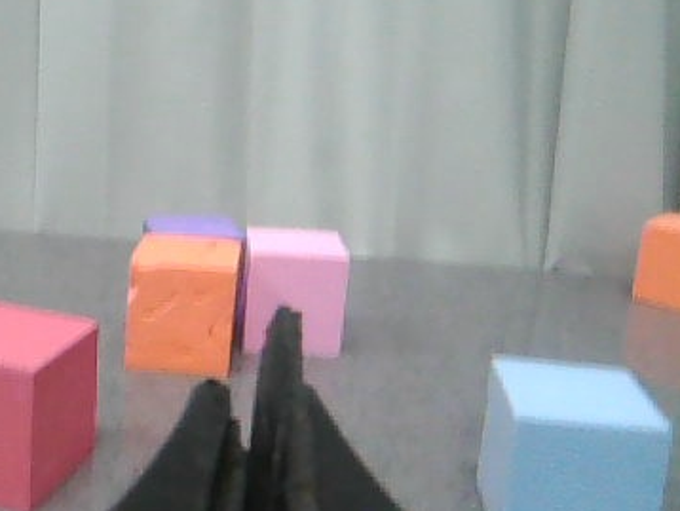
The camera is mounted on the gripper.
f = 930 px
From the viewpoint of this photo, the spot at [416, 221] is 80.8 cm away.
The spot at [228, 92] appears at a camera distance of 76.8 cm.
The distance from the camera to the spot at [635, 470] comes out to 36.9 cm.
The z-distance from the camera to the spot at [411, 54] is 76.8 cm.
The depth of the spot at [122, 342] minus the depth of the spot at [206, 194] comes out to -23.3 cm.
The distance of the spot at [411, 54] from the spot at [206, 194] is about 20.8 cm.
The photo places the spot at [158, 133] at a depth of 77.4 cm.
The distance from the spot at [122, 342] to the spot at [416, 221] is 32.9 cm.
